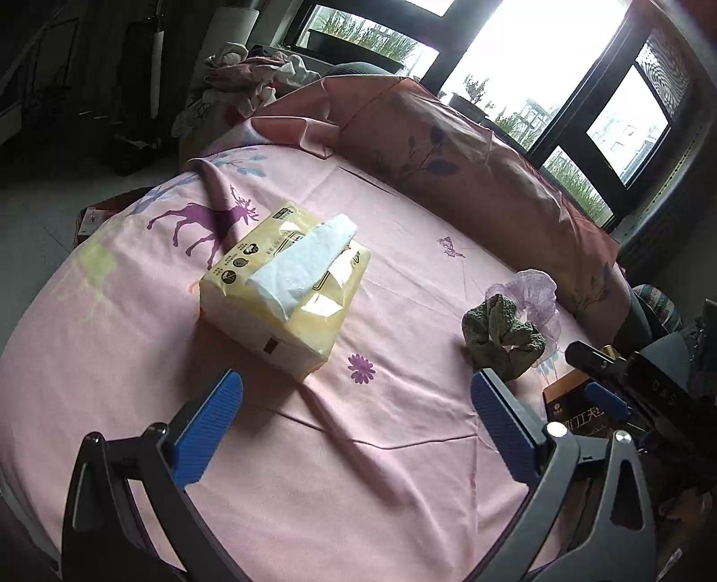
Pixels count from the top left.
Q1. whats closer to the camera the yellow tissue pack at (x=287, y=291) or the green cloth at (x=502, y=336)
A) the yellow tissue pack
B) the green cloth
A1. A)

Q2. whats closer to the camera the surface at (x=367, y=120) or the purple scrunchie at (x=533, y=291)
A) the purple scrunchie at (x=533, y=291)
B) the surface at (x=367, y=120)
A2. A)

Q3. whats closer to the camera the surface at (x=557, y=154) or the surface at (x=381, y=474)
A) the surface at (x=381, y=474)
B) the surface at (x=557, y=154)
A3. A)

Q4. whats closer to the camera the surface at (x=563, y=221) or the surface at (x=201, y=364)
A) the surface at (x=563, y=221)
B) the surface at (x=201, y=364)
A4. B)

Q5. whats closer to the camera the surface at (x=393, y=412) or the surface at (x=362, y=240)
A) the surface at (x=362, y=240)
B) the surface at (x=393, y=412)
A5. B)

